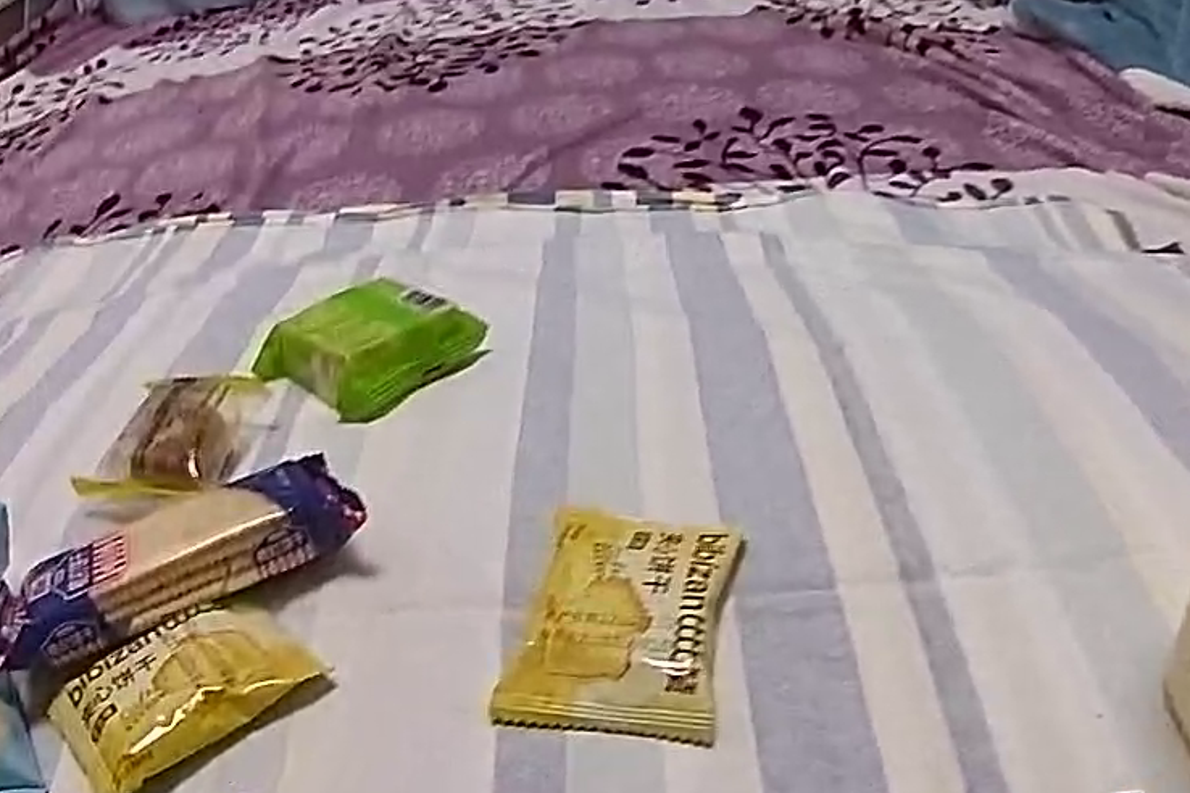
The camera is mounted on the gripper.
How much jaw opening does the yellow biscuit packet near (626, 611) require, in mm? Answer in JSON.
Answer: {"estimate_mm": 50}
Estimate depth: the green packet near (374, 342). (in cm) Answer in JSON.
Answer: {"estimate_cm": 35.1}
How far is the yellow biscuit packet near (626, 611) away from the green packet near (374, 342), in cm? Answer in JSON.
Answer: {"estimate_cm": 16.5}
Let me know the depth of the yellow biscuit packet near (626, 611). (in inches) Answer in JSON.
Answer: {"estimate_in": 10.1}
